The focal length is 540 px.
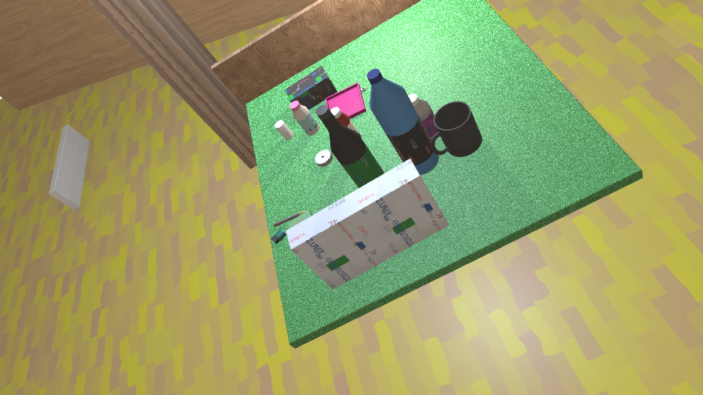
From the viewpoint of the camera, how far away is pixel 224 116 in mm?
2879

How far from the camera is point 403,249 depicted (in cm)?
124.2

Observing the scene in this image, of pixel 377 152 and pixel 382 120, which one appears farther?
pixel 377 152

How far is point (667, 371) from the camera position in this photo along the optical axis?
1.67 metres

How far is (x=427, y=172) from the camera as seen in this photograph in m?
1.34

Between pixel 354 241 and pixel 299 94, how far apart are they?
2.182ft

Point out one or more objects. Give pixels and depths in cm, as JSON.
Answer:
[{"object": "tray", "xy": [347, 101], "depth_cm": 164.2}, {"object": "box", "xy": [311, 88], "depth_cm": 166.1}, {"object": "bottle", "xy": [304, 118], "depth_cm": 158.2}]

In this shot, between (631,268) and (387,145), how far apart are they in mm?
1062

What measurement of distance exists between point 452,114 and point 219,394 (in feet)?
5.62

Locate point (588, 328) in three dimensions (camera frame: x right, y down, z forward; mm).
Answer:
(810, 450, 1848)

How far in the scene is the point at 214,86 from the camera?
2.77m

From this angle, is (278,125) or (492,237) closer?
(492,237)

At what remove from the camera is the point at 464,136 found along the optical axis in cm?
127.1

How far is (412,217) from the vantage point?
1.17 meters

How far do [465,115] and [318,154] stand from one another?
44.2 centimetres

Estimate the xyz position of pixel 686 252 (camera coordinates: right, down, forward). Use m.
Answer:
(1.145, 0.189, 1.846)

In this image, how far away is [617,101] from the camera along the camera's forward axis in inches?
91.10
